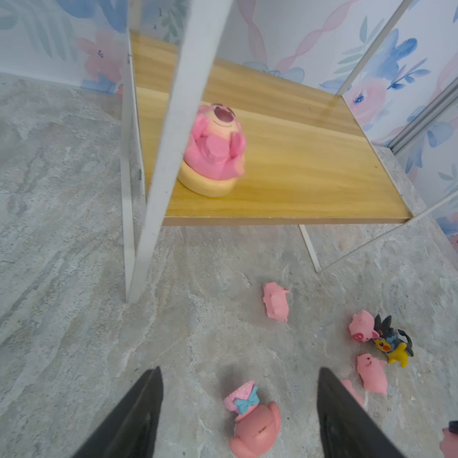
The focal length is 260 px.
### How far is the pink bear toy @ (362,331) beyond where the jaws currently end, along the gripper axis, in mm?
201 mm

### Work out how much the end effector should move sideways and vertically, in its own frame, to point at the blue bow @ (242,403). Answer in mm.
right: 4 mm and down: 166 mm

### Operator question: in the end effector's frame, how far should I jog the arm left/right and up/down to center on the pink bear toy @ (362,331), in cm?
right: 17 cm and down: 19 cm

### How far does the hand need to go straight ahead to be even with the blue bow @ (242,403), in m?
0.09 m

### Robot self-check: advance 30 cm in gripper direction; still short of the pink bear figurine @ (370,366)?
no

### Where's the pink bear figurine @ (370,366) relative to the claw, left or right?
right

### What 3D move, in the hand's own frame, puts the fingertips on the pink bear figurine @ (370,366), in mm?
right: 176 mm, down: 216 mm and forward: 167 mm

